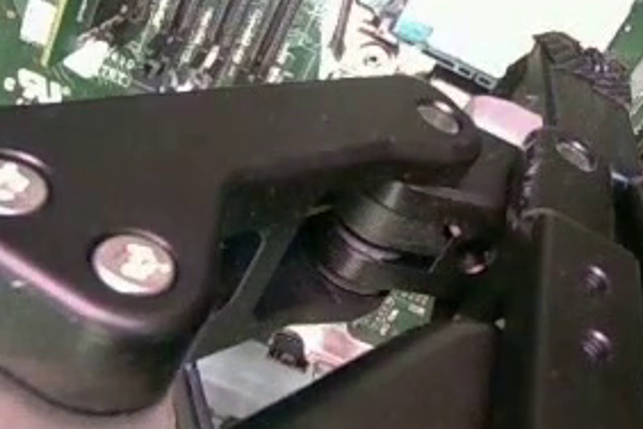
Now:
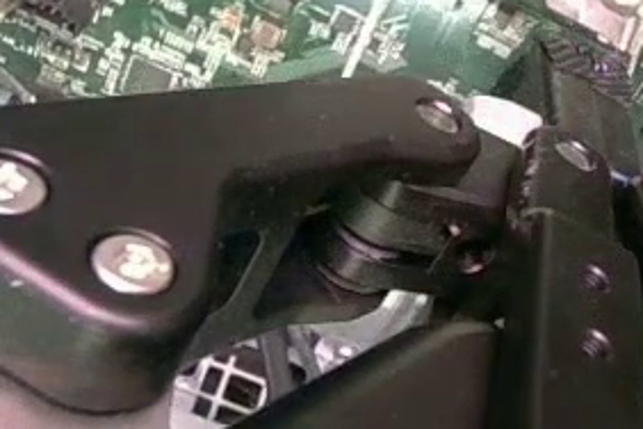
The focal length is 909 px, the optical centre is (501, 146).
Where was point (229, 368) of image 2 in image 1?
out of view
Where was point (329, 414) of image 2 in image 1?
on the gripper
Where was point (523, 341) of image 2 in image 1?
on the gripper
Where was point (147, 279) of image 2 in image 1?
on the gripper
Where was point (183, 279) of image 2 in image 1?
on the gripper
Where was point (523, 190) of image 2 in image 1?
on the gripper
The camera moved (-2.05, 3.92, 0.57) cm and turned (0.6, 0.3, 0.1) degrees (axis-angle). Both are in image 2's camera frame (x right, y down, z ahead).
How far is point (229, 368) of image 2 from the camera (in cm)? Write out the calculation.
In image 1: out of view, so can't triangulate
Depth ≈ 28.4 cm
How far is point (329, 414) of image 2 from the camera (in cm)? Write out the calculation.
In image 1: it moves with the camera, so can't triangulate
Depth ≈ 6.9 cm
